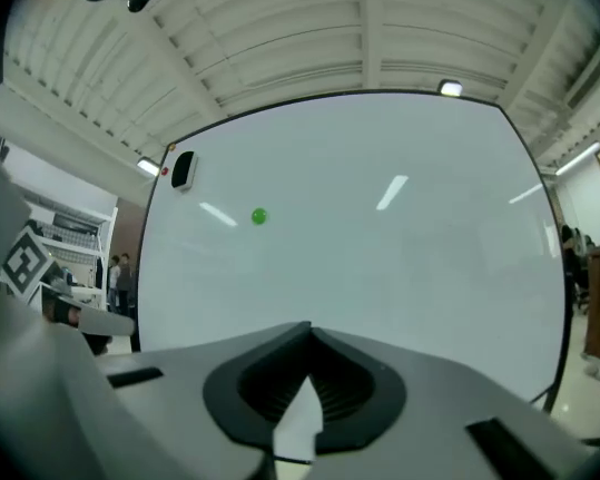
[request] In three-dimensional space, how far apart are point (x=444, y=187) and the green magnet located at (x=259, y=216)?
(A) 0.219 m
(B) 0.369 m
(C) 0.130 m
[reply] (B)
[request] Camera distance of the green magnet located at (x=259, y=216)?
(A) 0.700 m
(B) 0.152 m
(C) 0.327 m
[reply] (C)
[request] How far is point (x=328, y=207) away from point (x=374, y=274)?
(A) 0.140 m
(B) 0.081 m
(C) 0.242 m
[reply] (A)
[request] Now find how far point (x=406, y=247) is from point (x=336, y=99).
(A) 1.389 m
(B) 0.754 m
(C) 0.410 m
[reply] (C)
[request] Between point (x=159, y=201) and point (x=444, y=187), which is at greater depth?
(A) point (x=444, y=187)
(B) point (x=159, y=201)
[reply] (B)
[request] What depth does the camera see point (x=336, y=99) at?
(A) 0.361 m
(B) 0.173 m
(C) 0.751 m
[reply] (A)
